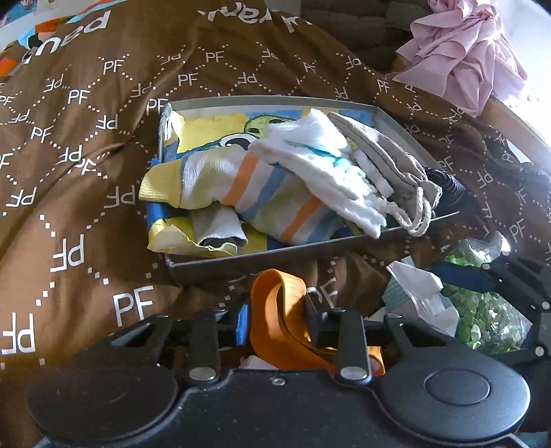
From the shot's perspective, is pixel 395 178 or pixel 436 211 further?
pixel 436 211

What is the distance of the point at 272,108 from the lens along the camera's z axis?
0.34 metres

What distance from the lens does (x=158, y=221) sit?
0.551 feet

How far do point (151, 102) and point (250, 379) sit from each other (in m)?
0.35

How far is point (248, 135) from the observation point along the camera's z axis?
0.31 m

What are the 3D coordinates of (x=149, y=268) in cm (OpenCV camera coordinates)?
(-9.7, 2.3, 17.5)

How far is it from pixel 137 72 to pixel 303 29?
337 millimetres

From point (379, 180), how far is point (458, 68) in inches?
16.39

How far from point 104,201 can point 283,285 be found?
6.96 inches

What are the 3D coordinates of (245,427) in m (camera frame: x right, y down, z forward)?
(-0.007, 0.040, 0.043)

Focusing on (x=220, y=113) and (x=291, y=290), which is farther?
(x=220, y=113)

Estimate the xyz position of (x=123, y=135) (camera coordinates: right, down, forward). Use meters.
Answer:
(-0.186, -0.122, 0.251)

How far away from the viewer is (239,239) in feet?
0.59

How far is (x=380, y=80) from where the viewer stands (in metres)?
0.38

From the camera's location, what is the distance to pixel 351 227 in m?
0.21

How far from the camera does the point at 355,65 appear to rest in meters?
0.38

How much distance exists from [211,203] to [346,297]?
128 mm

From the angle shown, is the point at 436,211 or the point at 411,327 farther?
the point at 436,211

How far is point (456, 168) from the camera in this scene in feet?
1.12

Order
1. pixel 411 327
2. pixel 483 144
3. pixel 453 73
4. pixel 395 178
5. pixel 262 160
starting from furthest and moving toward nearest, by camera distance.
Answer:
pixel 453 73 → pixel 483 144 → pixel 395 178 → pixel 262 160 → pixel 411 327

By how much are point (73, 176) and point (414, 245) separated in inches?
13.75

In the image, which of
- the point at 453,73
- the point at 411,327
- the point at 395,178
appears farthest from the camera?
the point at 453,73

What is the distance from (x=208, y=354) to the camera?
2.63 inches
